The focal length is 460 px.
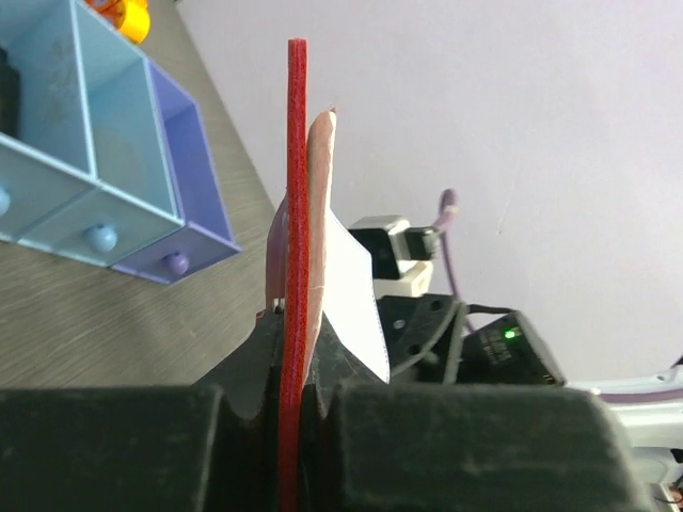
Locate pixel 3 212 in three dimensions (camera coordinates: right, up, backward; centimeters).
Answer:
(-17.6, 2.3, -22.3)

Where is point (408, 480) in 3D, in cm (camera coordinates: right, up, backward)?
(0.4, -1.5, -3.1)

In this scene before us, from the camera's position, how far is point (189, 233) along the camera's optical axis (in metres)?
0.33

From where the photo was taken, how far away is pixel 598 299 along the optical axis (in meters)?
0.74

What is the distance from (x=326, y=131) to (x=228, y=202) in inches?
20.27

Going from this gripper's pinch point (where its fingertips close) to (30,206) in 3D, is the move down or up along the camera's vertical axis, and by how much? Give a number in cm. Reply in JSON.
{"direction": "up", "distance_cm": 4.6}

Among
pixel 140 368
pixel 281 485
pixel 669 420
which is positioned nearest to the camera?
pixel 281 485

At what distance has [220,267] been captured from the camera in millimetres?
501

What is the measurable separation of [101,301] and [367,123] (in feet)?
1.72

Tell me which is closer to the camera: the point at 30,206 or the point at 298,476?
the point at 298,476

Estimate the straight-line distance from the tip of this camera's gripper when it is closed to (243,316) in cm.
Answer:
37.4

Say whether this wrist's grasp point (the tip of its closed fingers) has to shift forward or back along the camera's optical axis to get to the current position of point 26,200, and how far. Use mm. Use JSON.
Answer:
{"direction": "forward", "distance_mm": 85}

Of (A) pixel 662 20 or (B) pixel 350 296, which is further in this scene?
(A) pixel 662 20

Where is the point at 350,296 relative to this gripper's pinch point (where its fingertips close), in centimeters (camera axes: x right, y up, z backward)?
(1.9, 0.5, -1.3)

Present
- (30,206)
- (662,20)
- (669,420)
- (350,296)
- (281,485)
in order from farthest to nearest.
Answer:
(662,20)
(669,420)
(30,206)
(350,296)
(281,485)

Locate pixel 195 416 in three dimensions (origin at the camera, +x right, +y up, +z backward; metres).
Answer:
(-0.012, -0.013, -0.037)

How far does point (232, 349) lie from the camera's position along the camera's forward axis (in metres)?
0.45

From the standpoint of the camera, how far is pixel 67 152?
256 mm

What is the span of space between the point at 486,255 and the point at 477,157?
0.15 meters

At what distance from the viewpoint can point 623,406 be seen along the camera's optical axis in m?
0.41

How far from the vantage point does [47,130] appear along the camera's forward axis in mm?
270

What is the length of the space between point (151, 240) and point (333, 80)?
0.50 metres

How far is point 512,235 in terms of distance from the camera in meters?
0.74

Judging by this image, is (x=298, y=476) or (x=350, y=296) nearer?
(x=298, y=476)

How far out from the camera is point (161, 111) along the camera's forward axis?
42.5 centimetres

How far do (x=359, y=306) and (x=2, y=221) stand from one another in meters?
0.22

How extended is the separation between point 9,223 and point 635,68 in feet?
2.54
